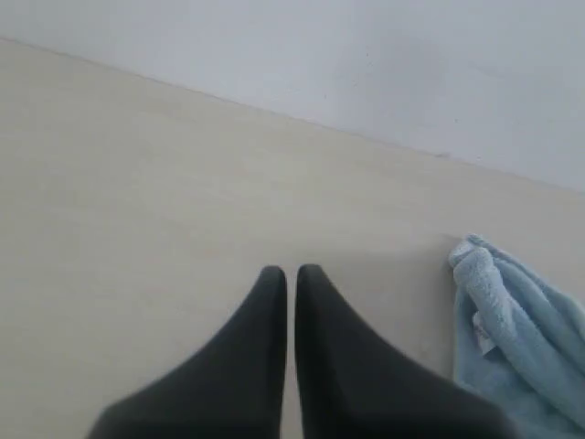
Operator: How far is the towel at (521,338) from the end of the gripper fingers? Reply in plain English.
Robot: 34 cm from the fingertips.
